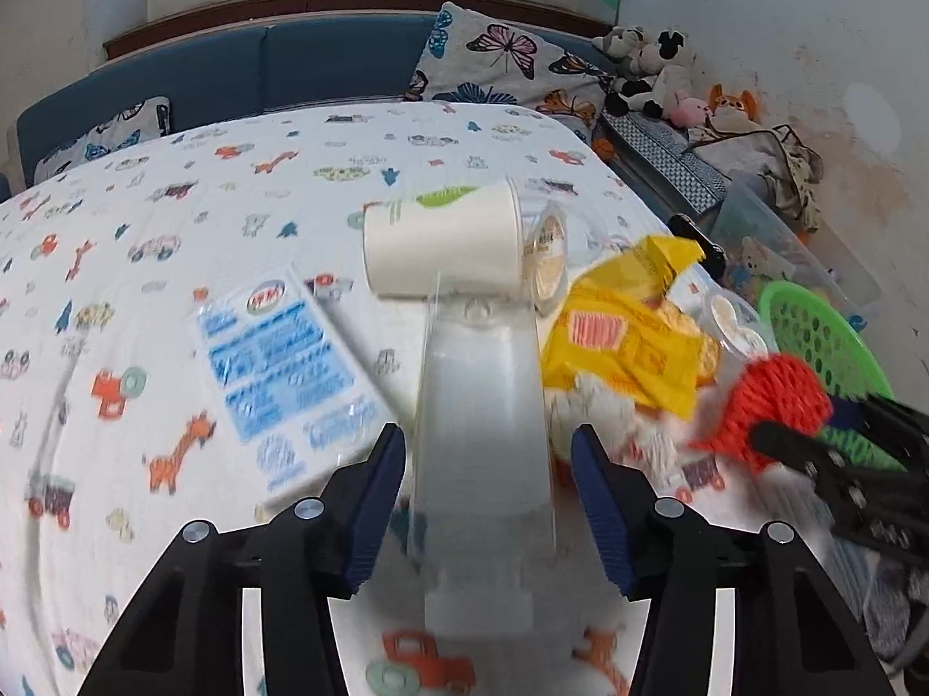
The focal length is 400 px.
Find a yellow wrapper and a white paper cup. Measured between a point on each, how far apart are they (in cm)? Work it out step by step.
Yellow wrapper: at (622, 339), depth ≈ 19.9 cm
White paper cup: at (444, 244), depth ≈ 20.0 cm
Difference across the image ≈ 10.4 cm
Depth difference = 20.0 − 19.9 = 0.1 cm
Distance = √(difference across the image² + depth difference²) = √(10.4² + 0.1²) = 10.4 cm
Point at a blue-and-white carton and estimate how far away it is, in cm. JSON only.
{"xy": [278, 358], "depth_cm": 15.0}
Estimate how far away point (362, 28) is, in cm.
84.6
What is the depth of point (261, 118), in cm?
38.2
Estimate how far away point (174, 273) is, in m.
0.216
